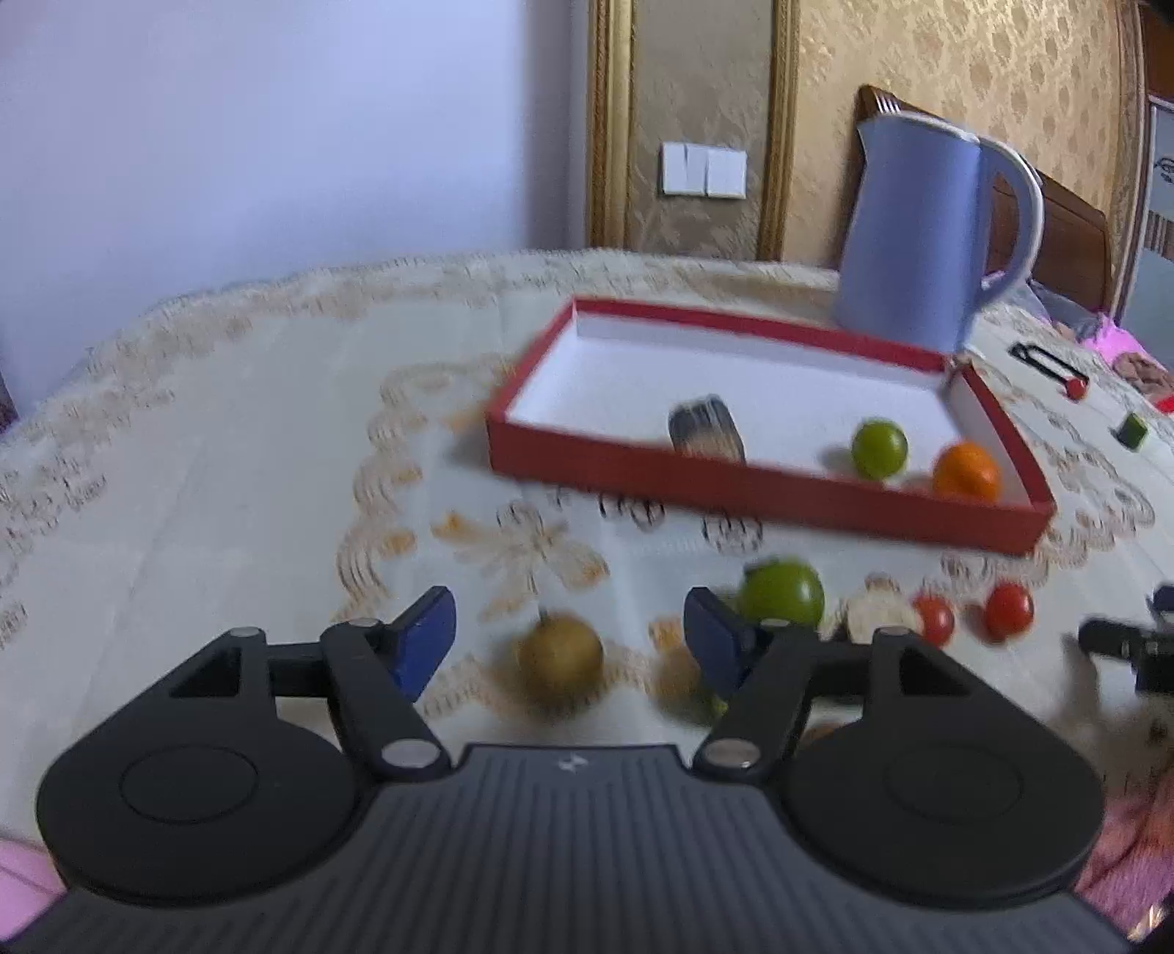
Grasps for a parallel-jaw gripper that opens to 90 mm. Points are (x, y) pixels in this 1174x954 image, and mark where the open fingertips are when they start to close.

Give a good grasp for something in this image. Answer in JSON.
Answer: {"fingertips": [[489, 674], [619, 673]]}

